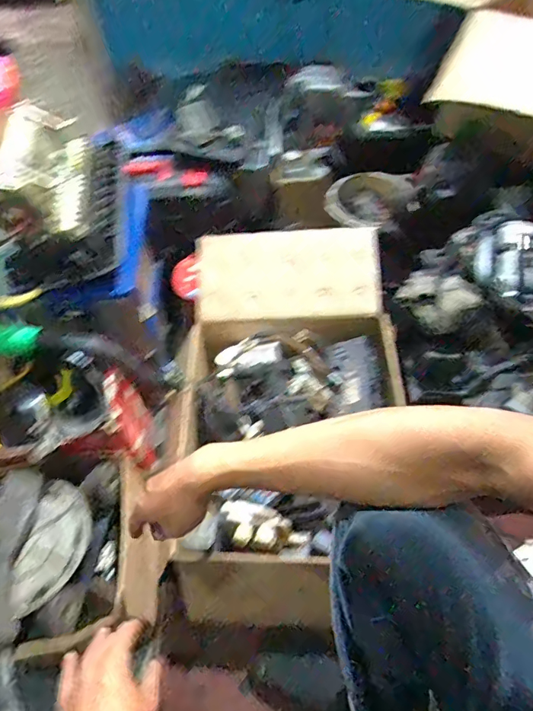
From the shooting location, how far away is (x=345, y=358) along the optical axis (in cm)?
79.4

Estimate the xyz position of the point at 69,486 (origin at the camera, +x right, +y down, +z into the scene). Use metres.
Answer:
(-0.265, 0.176, 0.633)

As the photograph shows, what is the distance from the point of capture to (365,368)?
782 mm

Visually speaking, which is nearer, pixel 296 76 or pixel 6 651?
pixel 6 651

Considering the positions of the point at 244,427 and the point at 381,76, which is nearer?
the point at 244,427

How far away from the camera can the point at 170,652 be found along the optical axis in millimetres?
667

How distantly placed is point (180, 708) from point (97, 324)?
54.1 centimetres

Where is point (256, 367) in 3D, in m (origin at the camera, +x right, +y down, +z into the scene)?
(-0.017, 0.020, 0.777)

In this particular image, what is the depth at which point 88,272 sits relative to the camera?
0.658 metres

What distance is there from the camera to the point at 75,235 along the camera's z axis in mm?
633

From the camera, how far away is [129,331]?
706 mm

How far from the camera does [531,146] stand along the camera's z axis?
710mm

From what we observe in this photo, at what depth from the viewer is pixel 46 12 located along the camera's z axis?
6.099ft

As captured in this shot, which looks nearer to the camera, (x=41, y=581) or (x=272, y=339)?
(x=41, y=581)

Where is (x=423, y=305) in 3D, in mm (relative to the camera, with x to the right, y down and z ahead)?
(274, -87, 819)

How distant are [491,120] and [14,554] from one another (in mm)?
946

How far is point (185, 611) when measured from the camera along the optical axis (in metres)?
0.692

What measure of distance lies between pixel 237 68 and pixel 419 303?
65.6cm

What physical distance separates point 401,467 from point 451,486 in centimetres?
3.8

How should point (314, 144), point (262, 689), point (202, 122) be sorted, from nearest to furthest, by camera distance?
point (262, 689) → point (202, 122) → point (314, 144)

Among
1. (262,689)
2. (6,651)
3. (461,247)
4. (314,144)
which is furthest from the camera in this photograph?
(314,144)

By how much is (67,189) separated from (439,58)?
26.75 inches

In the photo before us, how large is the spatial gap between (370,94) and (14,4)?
174.7cm
